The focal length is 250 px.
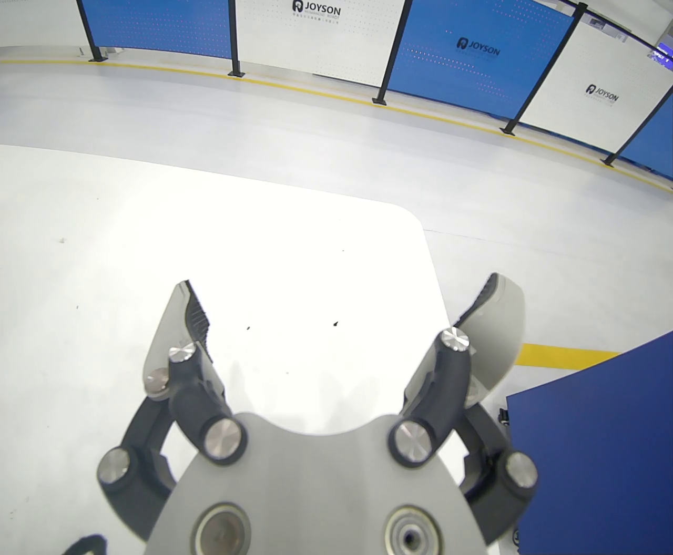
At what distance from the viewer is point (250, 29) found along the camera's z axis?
6.718 ft

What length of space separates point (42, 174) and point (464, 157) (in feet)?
7.99

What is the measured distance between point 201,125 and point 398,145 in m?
1.44

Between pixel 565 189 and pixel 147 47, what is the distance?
4.00 m

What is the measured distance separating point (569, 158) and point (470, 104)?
1.31 metres

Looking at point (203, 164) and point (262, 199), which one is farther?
point (203, 164)

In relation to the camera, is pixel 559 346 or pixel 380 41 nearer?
pixel 559 346

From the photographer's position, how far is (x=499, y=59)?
2.01m

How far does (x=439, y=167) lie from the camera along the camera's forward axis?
1.84 m

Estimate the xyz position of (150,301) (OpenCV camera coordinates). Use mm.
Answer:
(-179, 35, 263)

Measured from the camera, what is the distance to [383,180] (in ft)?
5.29

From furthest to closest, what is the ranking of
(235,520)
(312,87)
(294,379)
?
(312,87)
(294,379)
(235,520)

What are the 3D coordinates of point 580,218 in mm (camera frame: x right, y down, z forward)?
(2019, -389, 1770)

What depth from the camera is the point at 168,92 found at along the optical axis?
77.22 inches

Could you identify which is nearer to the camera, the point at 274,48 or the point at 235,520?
the point at 235,520

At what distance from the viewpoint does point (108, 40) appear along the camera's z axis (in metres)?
2.13

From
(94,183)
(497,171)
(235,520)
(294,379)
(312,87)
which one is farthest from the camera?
(312,87)

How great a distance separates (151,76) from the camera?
2135 mm

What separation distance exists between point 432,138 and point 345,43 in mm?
1111

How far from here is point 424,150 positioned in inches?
77.01

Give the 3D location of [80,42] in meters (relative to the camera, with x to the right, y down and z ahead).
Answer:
(-2.320, -2.201, 2.173)

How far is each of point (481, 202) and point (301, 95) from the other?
1.78m

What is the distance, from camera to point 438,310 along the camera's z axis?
30.9cm
